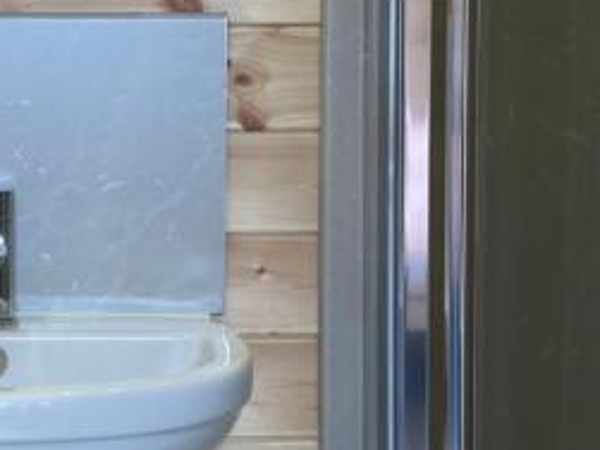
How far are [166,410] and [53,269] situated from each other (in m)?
0.42

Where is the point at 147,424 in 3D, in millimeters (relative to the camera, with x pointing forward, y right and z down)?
(1047, -130, 170)

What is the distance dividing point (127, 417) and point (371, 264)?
0.43 meters

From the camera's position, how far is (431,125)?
1205mm

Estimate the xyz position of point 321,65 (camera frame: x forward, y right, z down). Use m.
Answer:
(1.45, 0.02, -0.18)

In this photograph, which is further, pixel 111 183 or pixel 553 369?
pixel 111 183

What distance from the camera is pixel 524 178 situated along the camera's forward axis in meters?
1.04

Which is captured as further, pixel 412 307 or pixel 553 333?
pixel 412 307

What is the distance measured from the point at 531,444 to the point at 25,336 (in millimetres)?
548

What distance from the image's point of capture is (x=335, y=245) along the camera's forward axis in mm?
1432

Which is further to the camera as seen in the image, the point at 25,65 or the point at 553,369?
the point at 25,65

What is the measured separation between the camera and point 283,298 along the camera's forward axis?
4.85 feet

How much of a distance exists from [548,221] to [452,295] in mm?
192

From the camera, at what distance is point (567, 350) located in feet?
3.23

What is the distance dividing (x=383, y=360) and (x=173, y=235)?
28 centimetres

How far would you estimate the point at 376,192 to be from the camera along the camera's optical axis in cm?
136

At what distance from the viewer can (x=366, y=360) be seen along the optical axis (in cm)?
142

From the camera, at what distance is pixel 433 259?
1212mm

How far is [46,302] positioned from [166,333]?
17 cm

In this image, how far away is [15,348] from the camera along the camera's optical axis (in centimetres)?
129

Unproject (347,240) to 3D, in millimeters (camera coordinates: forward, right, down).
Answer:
(1430, 53, 18)
